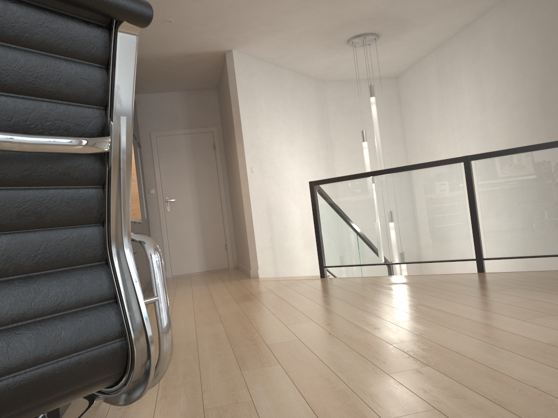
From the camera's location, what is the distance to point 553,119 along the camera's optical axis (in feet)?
15.4

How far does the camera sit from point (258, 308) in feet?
12.0

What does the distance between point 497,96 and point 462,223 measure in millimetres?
2082

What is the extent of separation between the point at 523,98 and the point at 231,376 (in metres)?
4.46

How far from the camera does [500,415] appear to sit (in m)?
1.44

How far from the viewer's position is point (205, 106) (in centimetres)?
719

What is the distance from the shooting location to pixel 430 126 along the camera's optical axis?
22.8 feet

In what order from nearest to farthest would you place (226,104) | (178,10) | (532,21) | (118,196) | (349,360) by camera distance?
(118,196) → (349,360) → (178,10) → (532,21) → (226,104)

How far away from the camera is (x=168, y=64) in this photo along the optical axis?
5926 millimetres

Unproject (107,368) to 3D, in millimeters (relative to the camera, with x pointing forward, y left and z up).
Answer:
(712, 252, -235)

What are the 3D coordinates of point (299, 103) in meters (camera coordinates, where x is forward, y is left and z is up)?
(6.84, -0.29, 1.49)

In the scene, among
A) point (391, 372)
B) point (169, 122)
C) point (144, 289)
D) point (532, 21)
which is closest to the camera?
point (391, 372)

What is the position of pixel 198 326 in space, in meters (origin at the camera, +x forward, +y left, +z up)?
(3.27, 0.54, -0.79)

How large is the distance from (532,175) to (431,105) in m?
3.24

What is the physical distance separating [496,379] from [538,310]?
109 cm

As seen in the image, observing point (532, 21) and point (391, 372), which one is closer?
point (391, 372)

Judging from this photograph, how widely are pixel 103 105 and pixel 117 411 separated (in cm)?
152

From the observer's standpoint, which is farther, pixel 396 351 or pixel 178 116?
pixel 178 116

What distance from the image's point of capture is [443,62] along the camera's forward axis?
643 cm

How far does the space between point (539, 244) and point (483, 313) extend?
152 centimetres

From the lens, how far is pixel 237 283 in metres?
5.33

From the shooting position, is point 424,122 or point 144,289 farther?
point 424,122

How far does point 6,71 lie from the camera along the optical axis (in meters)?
0.58
